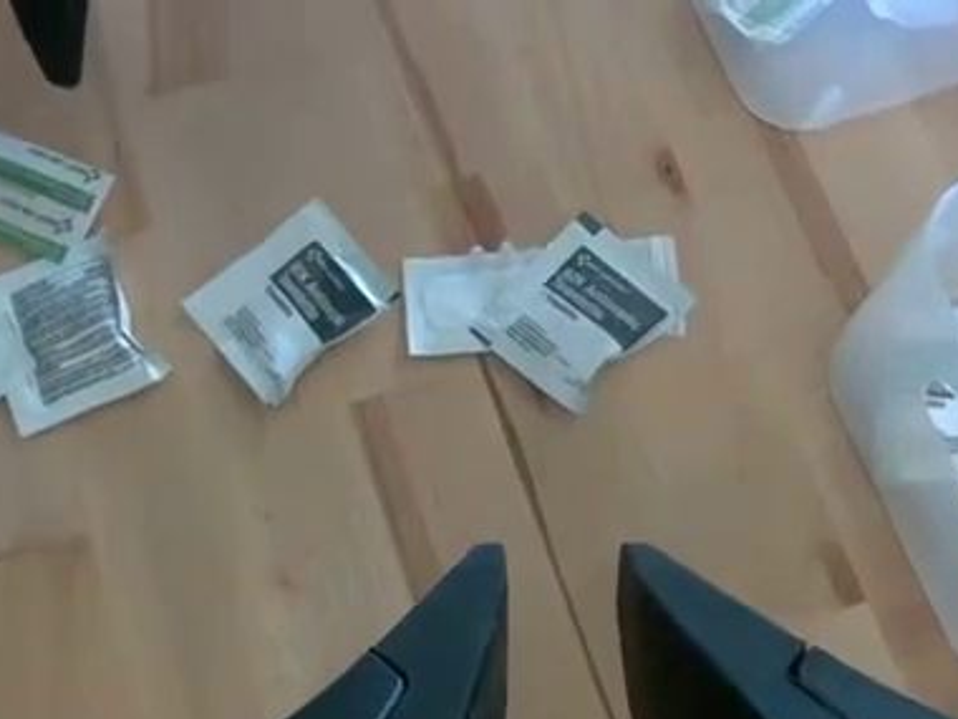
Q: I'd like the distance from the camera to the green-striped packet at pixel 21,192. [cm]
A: 27.3 centimeters
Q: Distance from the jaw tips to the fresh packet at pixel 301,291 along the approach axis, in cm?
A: 17.3 centimeters
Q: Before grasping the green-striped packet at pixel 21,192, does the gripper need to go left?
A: yes
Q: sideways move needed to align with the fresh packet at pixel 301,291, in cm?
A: 7.6 centimeters left
